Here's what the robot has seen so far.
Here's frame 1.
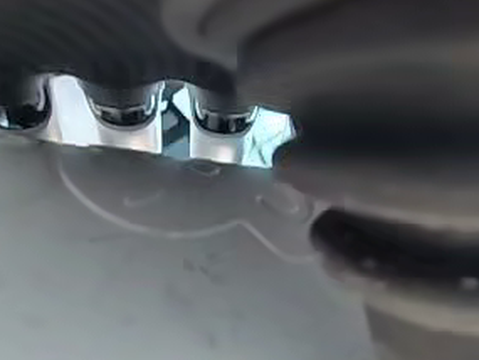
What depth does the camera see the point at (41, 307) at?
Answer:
Close to 0.084 metres.
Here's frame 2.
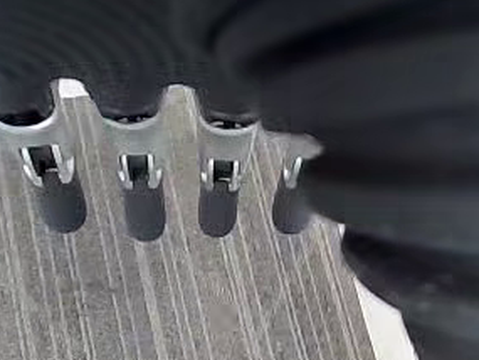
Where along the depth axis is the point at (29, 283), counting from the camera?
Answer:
Roughly 0.499 metres.
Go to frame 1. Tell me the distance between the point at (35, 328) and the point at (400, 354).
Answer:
My estimate is 0.057 metres.
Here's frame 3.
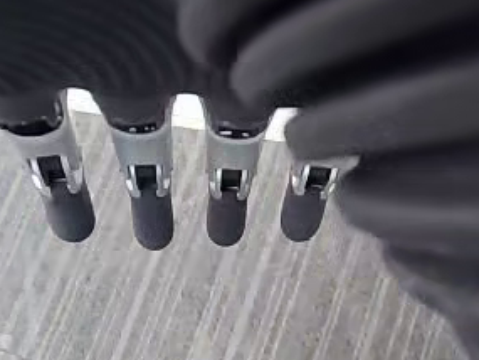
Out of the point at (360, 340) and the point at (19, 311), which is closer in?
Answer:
The point at (360, 340) sits closer.
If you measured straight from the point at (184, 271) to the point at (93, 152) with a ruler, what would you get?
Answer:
Looks like 0.218 metres.
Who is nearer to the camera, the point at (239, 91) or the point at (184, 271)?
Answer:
It looks like the point at (239, 91) is nearer.
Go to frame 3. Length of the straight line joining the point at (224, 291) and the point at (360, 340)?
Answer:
approx 0.156 metres
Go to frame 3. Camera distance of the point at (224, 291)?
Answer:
About 0.549 metres.
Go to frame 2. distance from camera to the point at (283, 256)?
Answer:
The camera is 0.552 metres from the point at (283, 256).
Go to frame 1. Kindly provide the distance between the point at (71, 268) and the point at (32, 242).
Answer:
Close to 0.009 metres.
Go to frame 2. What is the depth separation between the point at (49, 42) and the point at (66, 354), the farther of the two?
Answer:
It's 0.396 metres farther away.
